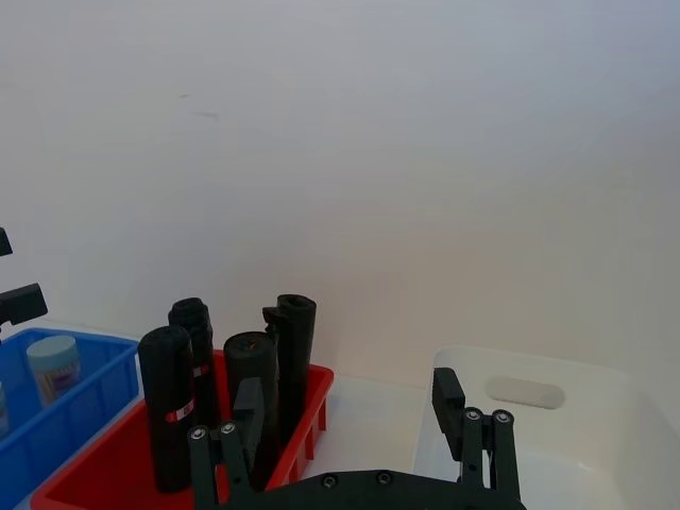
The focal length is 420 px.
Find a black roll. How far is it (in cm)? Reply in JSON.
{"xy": [164, 350], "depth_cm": 35.5}
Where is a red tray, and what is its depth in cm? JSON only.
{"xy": [109, 477], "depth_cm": 38.0}
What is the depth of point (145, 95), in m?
0.55
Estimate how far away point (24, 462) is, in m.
0.39
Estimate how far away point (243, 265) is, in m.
0.59
